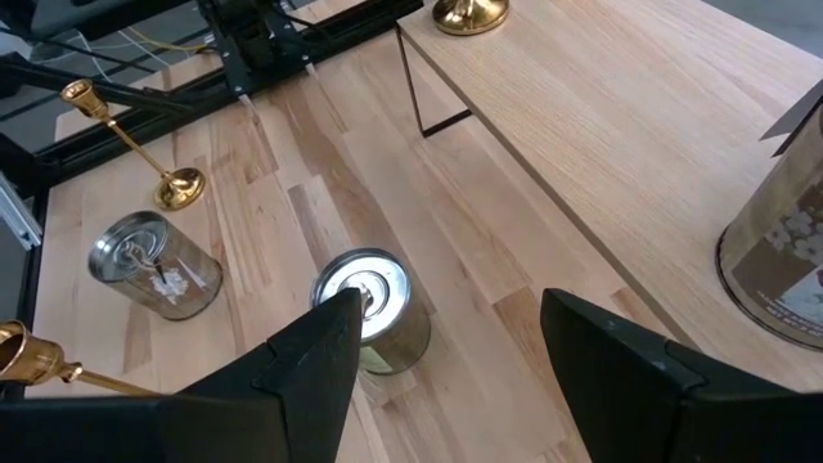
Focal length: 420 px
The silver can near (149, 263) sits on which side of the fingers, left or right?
Left.
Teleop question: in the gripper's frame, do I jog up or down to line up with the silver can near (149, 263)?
Down.
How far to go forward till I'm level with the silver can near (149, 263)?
~232 millimetres.
